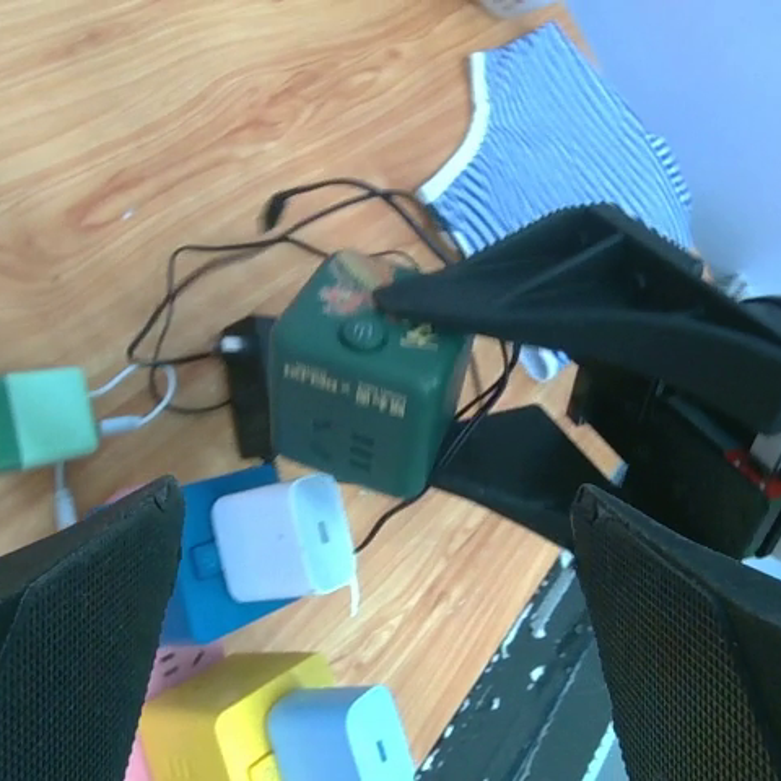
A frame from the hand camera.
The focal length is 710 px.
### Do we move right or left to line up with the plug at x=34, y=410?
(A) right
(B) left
(B)

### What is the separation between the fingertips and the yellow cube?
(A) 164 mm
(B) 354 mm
(A)

